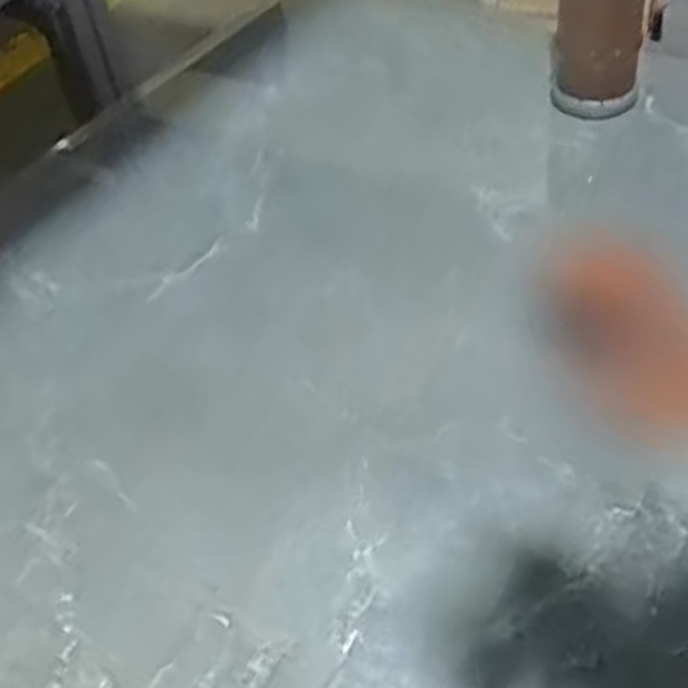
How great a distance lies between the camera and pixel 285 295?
2.521ft

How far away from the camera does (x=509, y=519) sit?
1.870ft

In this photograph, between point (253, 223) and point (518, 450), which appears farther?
point (253, 223)

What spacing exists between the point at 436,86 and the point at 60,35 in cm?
53.1

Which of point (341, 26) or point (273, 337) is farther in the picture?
point (341, 26)

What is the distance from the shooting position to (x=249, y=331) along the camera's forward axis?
72.8cm

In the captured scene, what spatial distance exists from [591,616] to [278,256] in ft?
1.390

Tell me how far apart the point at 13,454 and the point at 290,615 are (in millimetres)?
249

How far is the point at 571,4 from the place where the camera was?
0.841 m

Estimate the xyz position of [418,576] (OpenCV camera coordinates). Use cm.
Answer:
(4.5, 13.9, 55.3)

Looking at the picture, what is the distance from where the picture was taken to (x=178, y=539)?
0.595 m

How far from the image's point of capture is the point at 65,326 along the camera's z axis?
2.459ft

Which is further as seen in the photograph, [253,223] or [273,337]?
[253,223]

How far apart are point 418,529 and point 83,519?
22.1cm

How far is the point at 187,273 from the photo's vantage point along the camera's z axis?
78.4 centimetres

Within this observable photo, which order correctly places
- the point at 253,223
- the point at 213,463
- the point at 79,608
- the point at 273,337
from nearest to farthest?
the point at 79,608 < the point at 213,463 < the point at 273,337 < the point at 253,223

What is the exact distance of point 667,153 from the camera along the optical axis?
0.846m

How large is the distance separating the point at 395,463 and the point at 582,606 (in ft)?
0.515

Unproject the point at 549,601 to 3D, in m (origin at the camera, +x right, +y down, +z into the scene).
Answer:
(0.117, 0.147, 0.527)

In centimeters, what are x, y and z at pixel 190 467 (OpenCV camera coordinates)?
(-10.5, 8.4, 63.7)

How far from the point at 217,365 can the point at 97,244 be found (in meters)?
0.204

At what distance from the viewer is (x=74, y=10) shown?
3.804ft

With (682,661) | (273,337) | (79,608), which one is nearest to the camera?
(682,661)
